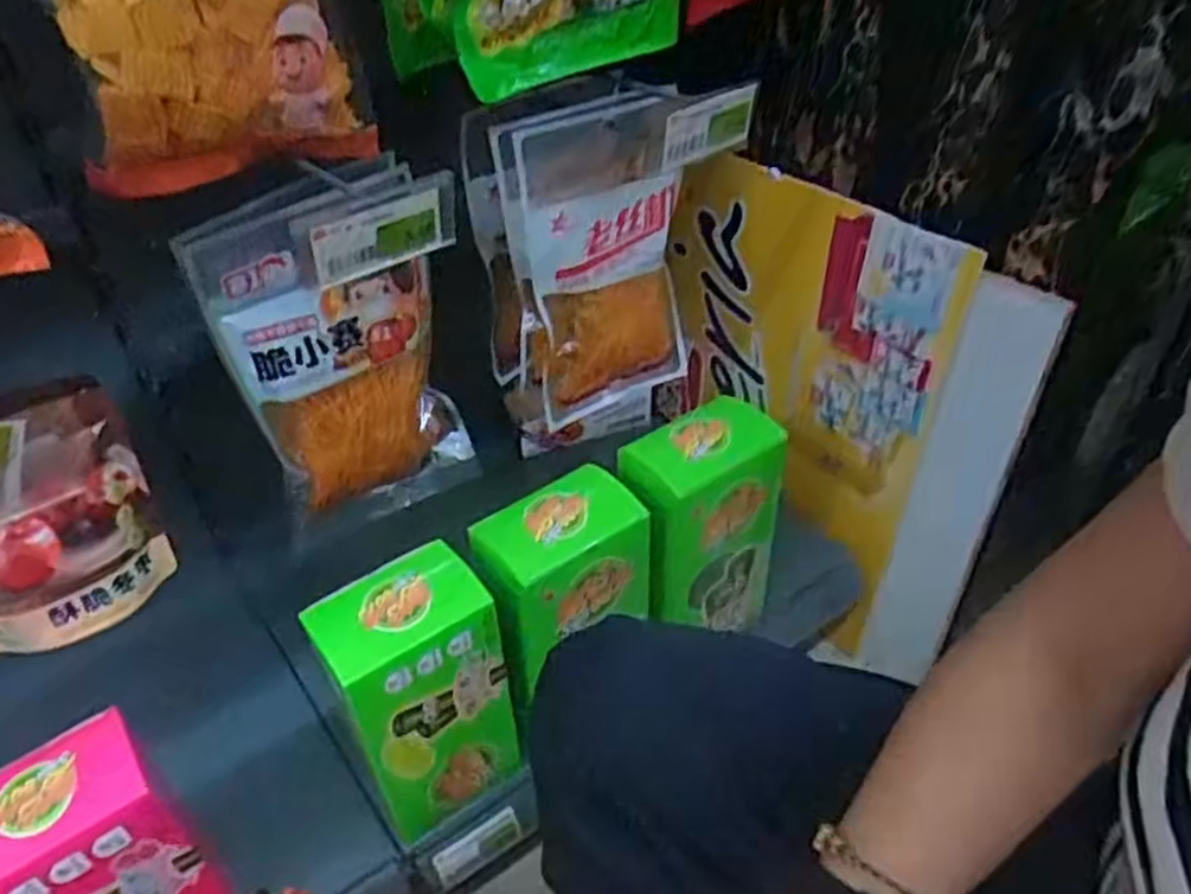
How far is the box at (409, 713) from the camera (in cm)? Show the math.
Opposite edges: (376, 569), (477, 799)
Real span ≈ 19.9 cm
Apparent span = √((477 - 376)² + (799 - 569)²) = 251 px
Focal length ≈ 850 px
Depth = focal length · real span / apparent span = 850 · 19.9 / 251 = 67.4 cm
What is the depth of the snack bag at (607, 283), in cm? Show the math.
Opposite edges: (578, 115), (601, 408)
Real span ≈ 25.1 cm
Apparent span = √((601 - 578)² + (408 - 115)²) = 294 px
Depth = focal length · real span / apparent span = 850 · 25.1 / 294 = 72.6 cm
